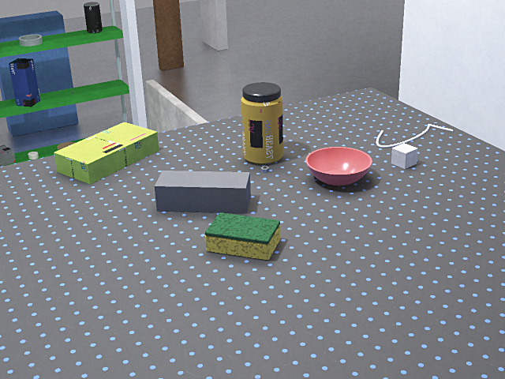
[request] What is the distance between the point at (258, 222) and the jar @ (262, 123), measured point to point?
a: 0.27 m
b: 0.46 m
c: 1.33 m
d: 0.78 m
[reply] a: 0.27 m
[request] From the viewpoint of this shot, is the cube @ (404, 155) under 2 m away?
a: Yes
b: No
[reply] a: Yes
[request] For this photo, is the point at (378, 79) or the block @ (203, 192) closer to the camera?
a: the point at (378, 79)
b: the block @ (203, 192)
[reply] b: the block @ (203, 192)
